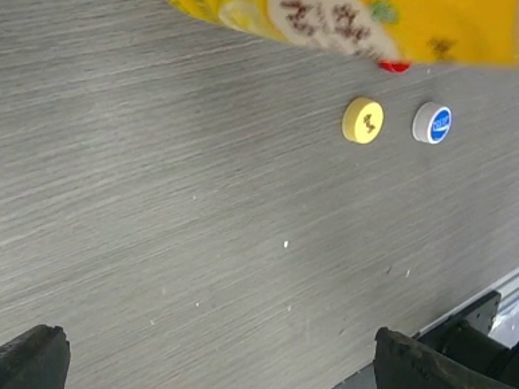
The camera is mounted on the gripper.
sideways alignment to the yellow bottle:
right 3 in
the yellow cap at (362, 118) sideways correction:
right 4 in
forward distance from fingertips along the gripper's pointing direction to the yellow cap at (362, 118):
9 in
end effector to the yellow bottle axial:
2 in
